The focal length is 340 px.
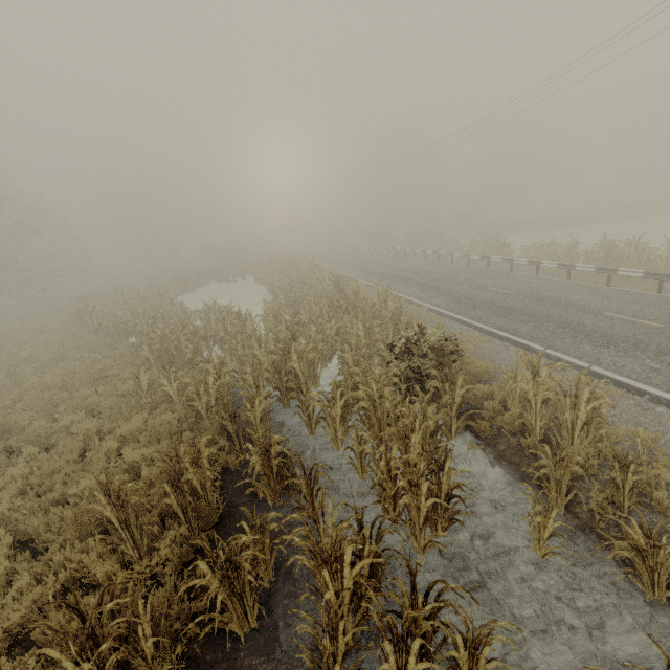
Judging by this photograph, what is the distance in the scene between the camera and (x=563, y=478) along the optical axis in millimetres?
5133

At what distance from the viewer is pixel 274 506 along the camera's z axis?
6.32 meters

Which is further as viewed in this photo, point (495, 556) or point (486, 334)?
point (486, 334)

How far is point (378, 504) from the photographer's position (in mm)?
6105

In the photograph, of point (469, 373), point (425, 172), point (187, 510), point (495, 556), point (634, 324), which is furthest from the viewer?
point (425, 172)

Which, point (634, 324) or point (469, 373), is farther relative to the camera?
point (634, 324)

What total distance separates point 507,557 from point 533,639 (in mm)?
1016

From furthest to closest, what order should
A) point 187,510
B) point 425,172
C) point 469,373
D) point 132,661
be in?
point 425,172, point 469,373, point 187,510, point 132,661

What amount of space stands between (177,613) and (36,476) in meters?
5.79

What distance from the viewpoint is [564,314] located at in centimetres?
1212

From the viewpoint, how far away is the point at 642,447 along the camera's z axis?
5711mm

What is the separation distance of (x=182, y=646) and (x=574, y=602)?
505cm

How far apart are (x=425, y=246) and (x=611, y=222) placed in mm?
23732

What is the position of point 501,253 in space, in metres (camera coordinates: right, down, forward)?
(12.38, -6.01, 24.83)

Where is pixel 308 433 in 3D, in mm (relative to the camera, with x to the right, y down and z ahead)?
(-667, 2473, 8375)

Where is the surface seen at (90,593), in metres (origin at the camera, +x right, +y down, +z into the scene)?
(-3.70, 3.91, 5.07)

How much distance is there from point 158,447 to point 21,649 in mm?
3796

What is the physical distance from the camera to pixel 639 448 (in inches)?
228

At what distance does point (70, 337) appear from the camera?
20.0 m

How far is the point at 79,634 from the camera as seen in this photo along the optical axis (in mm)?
3406

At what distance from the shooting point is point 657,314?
433 inches

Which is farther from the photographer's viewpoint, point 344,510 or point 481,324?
point 481,324
